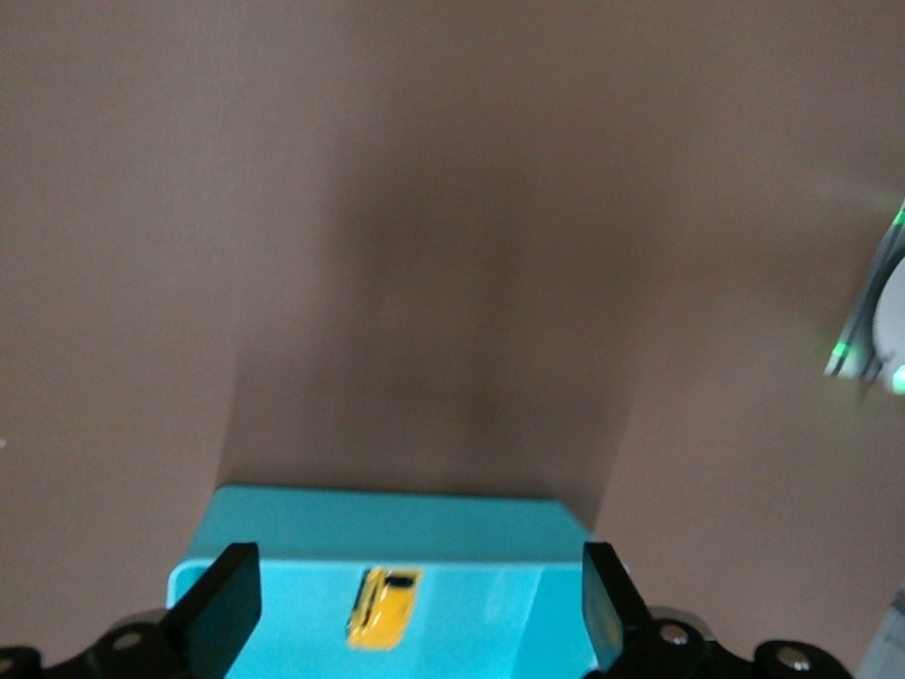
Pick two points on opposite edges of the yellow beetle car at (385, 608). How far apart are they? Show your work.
Physical size ≈ 4.8 cm
Endpoints: (358, 599), (411, 617)
Size in the image = √((411 - 358)² + (617 - 599)²) = 56 px
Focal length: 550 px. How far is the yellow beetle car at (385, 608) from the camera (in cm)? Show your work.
Distance from the camera = focal length · physical size / size in the image = 550 · 4.8 / 56 = 47.1 cm
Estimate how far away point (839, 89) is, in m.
0.45
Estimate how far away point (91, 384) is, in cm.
37.4
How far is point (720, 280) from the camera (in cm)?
47.8
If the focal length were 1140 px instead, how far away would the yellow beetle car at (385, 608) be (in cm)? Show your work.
Distance from the camera = focal length · physical size / size in the image = 1140 · 4.8 / 56 = 97.7 cm
